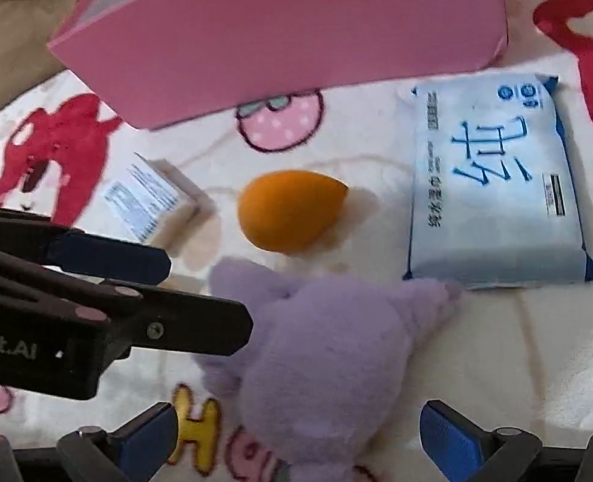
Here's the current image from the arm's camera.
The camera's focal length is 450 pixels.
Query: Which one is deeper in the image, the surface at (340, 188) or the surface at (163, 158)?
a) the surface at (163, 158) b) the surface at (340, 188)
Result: a
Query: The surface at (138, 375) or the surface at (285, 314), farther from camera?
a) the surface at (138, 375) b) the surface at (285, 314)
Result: a
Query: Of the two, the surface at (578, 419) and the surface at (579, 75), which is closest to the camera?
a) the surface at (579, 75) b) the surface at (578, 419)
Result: b
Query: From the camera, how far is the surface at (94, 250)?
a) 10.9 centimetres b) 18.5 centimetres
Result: b
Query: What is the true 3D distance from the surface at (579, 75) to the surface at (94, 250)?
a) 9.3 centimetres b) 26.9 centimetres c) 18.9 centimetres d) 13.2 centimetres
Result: b
